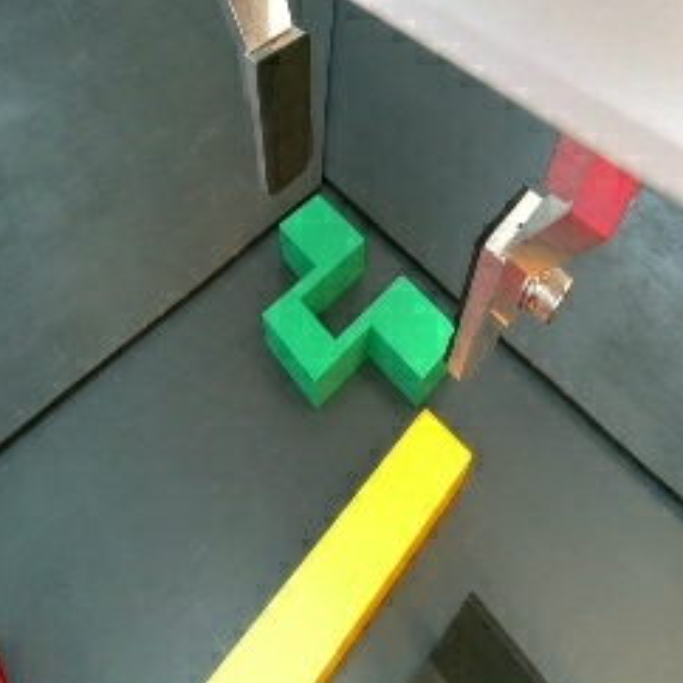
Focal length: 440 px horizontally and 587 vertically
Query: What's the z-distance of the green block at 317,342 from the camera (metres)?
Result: It's 0.318 m away.
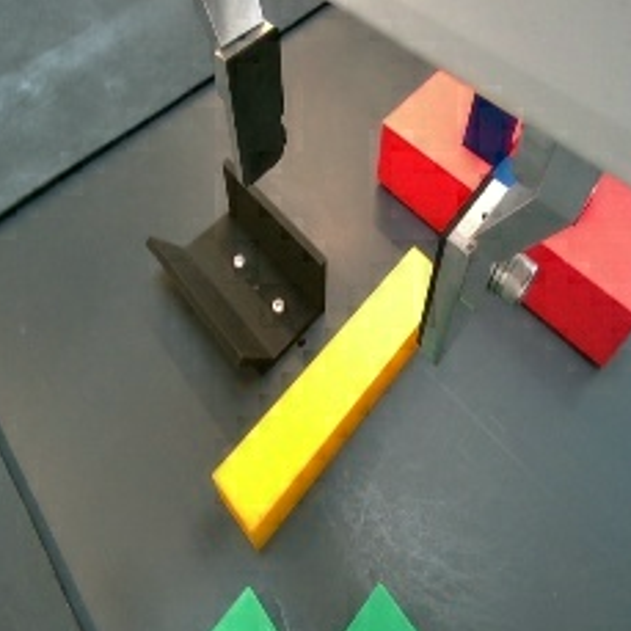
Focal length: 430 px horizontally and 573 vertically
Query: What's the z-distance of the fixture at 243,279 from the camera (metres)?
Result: It's 0.364 m away.
